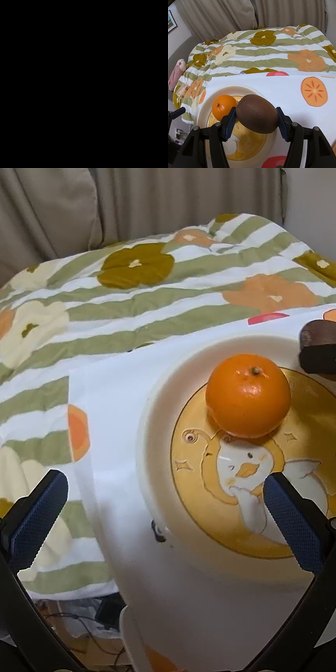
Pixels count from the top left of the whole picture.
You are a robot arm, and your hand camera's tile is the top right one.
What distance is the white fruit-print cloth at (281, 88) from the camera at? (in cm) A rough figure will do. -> About 19 cm
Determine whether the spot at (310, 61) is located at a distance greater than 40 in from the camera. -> No
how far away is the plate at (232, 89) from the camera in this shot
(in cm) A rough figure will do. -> About 19 cm
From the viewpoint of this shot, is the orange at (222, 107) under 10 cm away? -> No
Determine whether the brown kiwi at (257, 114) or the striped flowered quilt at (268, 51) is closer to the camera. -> The brown kiwi
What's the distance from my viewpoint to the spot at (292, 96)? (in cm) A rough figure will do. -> About 16 cm
